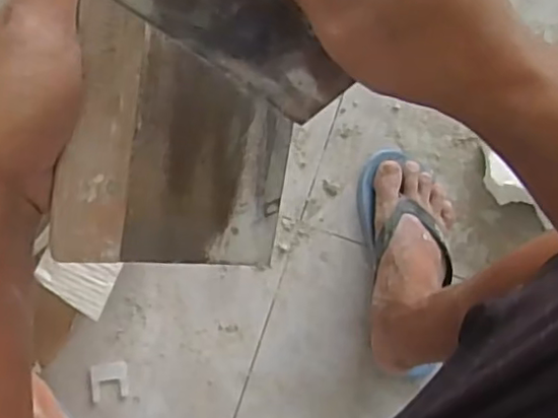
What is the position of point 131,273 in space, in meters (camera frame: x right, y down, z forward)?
(-0.162, 0.073, 0.730)

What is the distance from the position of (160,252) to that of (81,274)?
1.206 ft

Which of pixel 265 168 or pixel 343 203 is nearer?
pixel 265 168

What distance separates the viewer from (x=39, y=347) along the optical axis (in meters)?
0.698

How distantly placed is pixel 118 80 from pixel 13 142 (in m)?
0.054

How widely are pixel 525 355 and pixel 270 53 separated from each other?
21.9cm

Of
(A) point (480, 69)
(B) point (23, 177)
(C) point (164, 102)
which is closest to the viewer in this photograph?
(A) point (480, 69)

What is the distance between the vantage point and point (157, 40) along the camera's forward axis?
0.306 m

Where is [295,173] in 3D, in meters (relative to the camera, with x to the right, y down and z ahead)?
(0.021, -0.039, 0.747)

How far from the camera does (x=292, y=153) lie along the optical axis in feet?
2.455

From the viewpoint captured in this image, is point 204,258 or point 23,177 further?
point 204,258

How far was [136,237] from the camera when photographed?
0.323 metres

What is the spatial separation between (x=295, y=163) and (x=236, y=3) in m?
0.467

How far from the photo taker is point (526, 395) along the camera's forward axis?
35.8 cm

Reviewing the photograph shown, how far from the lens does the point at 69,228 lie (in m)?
0.304

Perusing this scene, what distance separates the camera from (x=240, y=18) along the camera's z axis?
0.291 meters

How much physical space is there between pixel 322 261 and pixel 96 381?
280 mm

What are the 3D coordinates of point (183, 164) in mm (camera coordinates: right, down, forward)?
(-47, -21, 327)

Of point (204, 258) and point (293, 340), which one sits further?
point (293, 340)

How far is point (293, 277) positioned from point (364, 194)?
0.126m

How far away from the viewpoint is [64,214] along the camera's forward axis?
0.991ft

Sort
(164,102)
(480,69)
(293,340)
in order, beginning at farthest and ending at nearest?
1. (293,340)
2. (164,102)
3. (480,69)

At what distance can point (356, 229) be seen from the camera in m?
0.747
